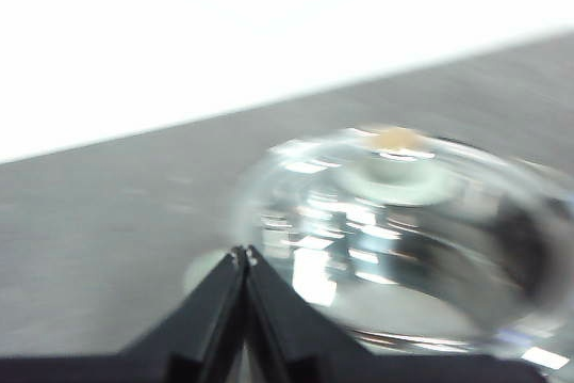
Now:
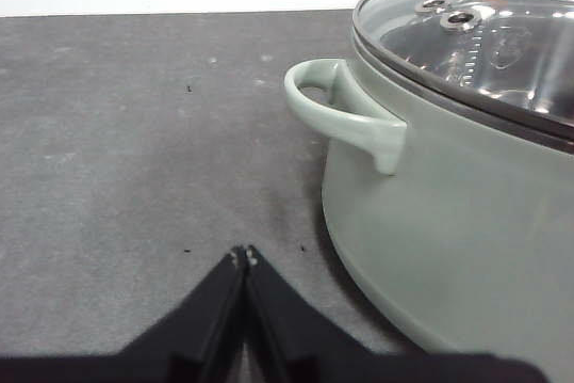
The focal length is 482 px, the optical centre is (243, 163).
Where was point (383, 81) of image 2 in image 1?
hidden
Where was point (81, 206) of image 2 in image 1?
hidden
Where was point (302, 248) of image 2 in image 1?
hidden
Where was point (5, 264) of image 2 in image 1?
out of view
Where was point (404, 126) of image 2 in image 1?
hidden
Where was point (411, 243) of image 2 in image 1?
hidden
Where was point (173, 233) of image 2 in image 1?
hidden
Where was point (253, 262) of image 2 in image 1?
on the gripper
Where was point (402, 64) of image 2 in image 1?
hidden
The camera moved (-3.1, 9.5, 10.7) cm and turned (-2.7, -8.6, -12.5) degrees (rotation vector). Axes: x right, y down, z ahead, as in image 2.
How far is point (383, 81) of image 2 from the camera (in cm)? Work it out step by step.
Same point in image 1: hidden, so can't triangulate
Depth by eye ≈ 20.4 cm
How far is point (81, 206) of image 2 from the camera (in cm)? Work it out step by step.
Same point in image 1: hidden, so can't triangulate
Depth by eye ≈ 34.0 cm
